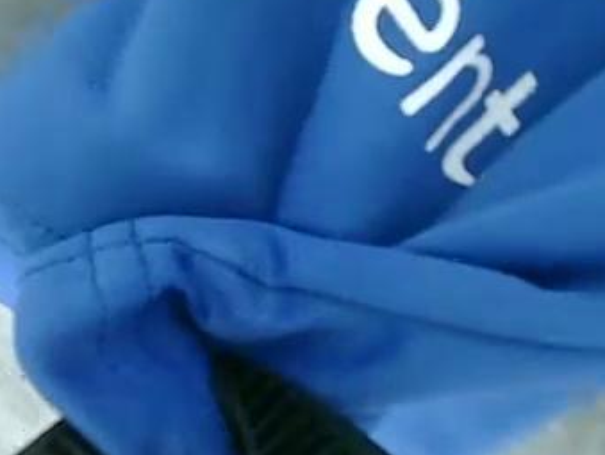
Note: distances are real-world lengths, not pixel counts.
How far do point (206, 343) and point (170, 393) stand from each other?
13mm

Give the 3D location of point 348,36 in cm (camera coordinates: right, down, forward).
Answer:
(0.7, -3.0, 12.7)

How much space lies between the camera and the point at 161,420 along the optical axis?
112 millimetres

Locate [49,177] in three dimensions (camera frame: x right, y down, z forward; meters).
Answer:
(-0.040, -0.008, 0.126)

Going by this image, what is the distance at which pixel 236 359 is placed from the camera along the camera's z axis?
126mm

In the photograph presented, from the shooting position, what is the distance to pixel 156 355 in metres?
0.118

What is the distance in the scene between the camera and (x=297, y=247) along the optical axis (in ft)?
0.417

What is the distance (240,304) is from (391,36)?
0.048m

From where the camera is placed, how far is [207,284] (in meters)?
0.124

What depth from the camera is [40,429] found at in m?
0.167

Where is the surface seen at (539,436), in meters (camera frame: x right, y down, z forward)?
(0.055, 0.048, 0.191)

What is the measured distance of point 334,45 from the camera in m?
0.128

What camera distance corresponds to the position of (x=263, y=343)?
0.129 meters

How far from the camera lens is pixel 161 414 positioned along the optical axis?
11.3 centimetres
